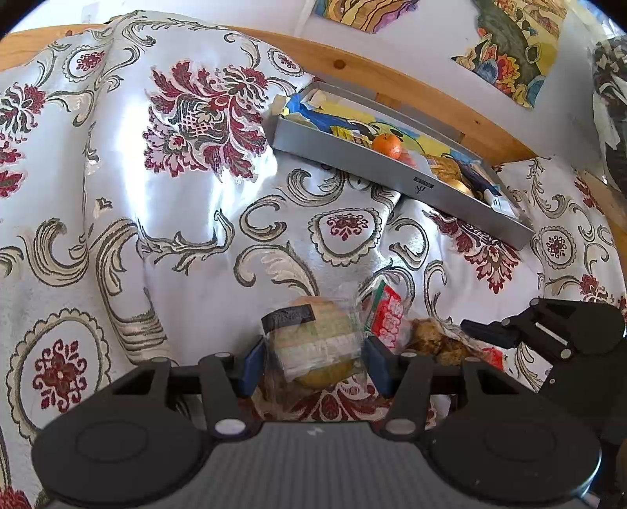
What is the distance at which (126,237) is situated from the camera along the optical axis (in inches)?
5.43

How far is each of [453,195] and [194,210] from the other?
261 millimetres

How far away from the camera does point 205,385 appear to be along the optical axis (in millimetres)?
78

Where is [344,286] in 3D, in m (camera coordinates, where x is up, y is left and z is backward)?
(-0.011, -0.021, -0.215)

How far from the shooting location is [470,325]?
0.675ft

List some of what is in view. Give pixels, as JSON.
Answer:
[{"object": "clear-wrapped layered bun", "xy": [318, 345]}]

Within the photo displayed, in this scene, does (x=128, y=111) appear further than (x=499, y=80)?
No

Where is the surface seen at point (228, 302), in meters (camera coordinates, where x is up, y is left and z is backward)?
(-0.021, 0.059, -0.189)

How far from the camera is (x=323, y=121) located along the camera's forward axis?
14.75 inches

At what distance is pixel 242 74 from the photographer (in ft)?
0.913

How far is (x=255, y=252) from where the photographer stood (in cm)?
22.4

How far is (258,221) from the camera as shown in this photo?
9.91 inches

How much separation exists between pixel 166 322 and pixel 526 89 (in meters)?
0.769

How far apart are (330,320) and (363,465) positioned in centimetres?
9.5

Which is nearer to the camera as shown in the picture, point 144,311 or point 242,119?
point 144,311

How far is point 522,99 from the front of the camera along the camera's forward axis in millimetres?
445

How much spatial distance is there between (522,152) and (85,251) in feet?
2.338

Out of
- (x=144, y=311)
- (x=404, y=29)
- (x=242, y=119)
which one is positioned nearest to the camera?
(x=144, y=311)
